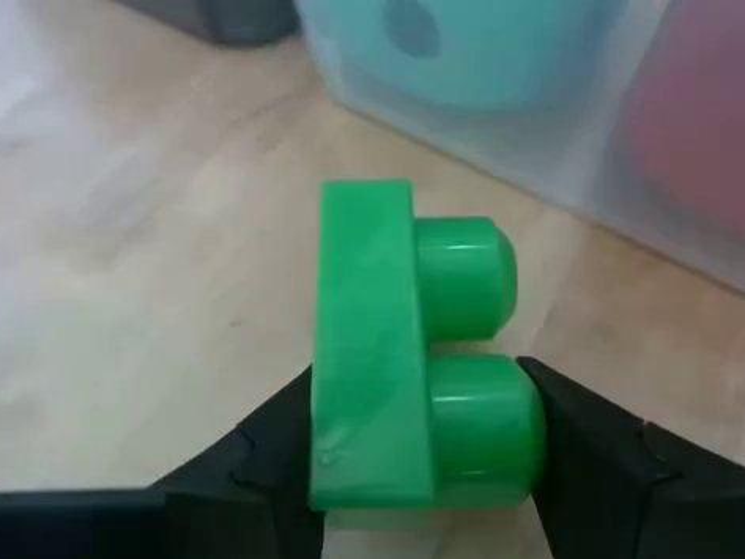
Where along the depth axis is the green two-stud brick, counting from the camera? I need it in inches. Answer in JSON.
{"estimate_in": 3.1}

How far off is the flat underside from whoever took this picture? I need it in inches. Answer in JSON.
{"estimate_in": 2.9}

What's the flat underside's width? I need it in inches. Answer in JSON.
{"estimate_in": 0.7}

